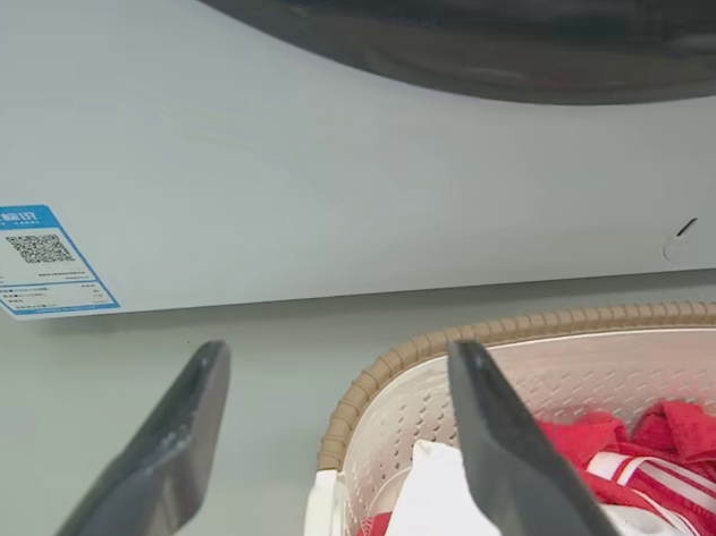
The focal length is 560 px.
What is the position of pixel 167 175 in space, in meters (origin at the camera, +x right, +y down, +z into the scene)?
(-0.072, -0.035, 0.211)

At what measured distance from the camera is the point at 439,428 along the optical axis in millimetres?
279

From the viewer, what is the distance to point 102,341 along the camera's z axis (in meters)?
0.39

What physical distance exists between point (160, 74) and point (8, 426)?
30.6 cm

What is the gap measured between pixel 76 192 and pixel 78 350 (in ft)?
0.68

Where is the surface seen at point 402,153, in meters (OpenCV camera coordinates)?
(0.016, -0.042, 0.213)

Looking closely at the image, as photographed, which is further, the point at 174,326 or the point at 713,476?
the point at 174,326

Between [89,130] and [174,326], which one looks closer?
[89,130]

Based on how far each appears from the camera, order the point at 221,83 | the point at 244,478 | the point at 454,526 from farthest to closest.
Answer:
the point at 244,478
the point at 454,526
the point at 221,83

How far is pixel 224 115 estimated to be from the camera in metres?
0.19

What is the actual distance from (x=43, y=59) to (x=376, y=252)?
0.516 feet

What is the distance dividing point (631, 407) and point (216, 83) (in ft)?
0.82

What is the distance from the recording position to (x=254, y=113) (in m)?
0.19

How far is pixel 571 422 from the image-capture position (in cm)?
28.1

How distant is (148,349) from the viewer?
0.39 m

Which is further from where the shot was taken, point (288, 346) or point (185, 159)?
point (288, 346)

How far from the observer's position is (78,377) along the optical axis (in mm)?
375

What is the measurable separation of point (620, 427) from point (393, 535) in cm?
13.1

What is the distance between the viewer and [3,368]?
0.37 m

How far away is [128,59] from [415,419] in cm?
19.5

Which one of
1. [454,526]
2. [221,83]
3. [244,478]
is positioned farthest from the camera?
[244,478]

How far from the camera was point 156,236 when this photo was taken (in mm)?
250

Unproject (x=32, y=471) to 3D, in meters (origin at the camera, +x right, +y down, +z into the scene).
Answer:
(-0.217, 0.135, 0.344)
